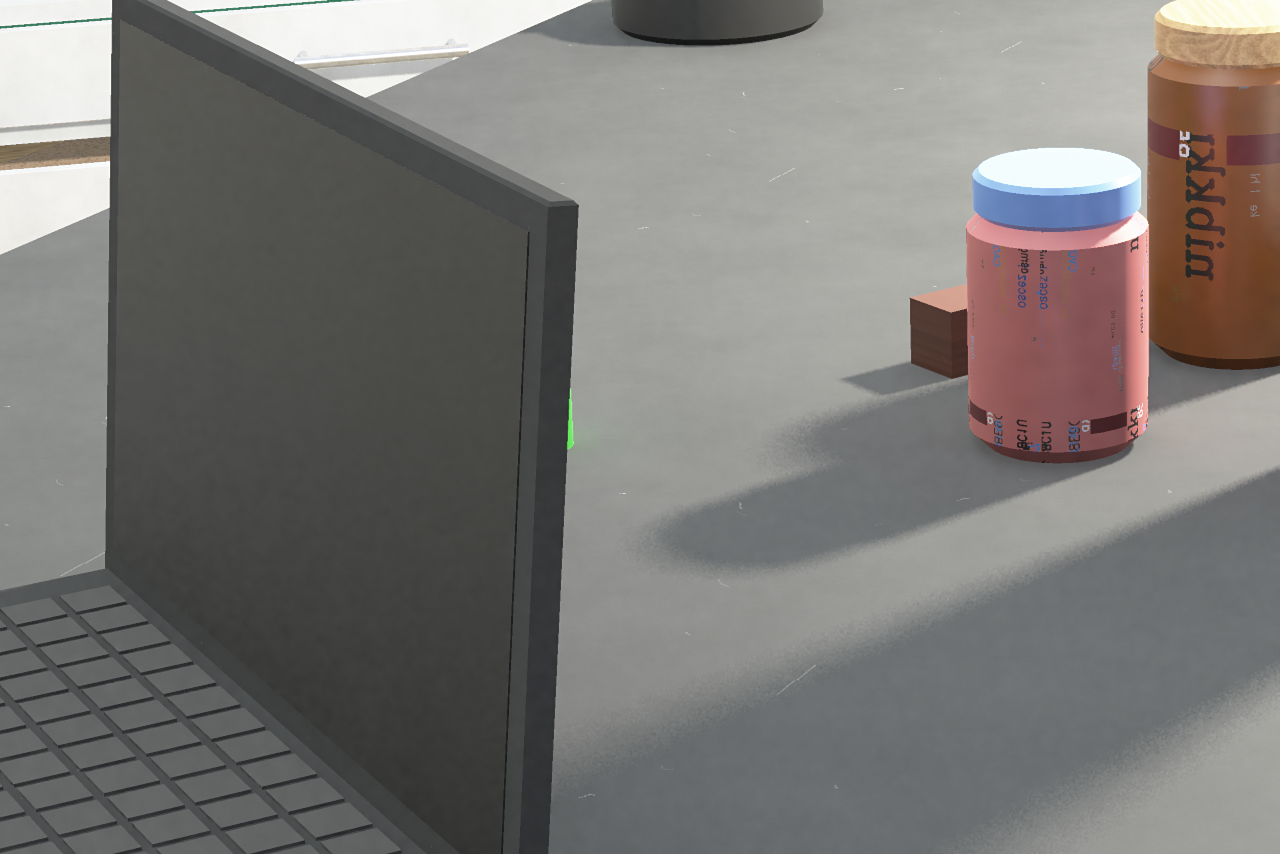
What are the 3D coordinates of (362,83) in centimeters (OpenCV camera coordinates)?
(-23.1, -28.6, 315.6)

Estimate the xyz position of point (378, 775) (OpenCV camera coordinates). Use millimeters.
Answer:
(-69, 92, 997)

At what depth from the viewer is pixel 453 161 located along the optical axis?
0.923m

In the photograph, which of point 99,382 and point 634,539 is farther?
point 99,382

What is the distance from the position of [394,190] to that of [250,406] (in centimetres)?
12.5

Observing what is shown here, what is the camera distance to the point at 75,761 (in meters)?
1.037

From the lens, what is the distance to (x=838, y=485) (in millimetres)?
1263

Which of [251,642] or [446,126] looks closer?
[251,642]

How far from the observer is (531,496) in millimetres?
899

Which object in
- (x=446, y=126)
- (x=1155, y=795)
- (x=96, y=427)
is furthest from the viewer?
(x=446, y=126)

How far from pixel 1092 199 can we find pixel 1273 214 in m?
0.121

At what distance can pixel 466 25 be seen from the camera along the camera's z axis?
10.356 ft

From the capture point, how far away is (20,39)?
3093 mm

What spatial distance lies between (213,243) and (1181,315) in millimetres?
425

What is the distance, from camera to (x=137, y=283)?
1134 mm

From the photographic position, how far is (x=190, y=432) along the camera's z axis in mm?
1104

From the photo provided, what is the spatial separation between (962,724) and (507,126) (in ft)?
2.399

